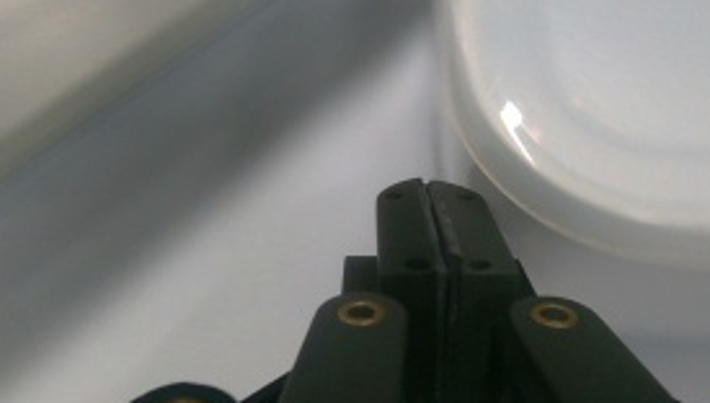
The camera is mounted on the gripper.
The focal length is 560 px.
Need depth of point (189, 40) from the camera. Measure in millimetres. 174
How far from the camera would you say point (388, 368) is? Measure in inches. 2.6
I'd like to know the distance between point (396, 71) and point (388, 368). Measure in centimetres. 12.1
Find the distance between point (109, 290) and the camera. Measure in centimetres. 13.7
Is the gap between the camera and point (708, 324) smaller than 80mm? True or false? false
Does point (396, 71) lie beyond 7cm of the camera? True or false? true
